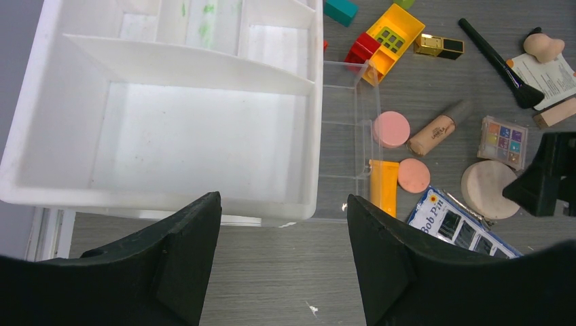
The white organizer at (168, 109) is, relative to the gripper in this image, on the left.
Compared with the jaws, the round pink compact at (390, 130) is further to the right in the image.
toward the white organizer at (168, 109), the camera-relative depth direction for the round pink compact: closer
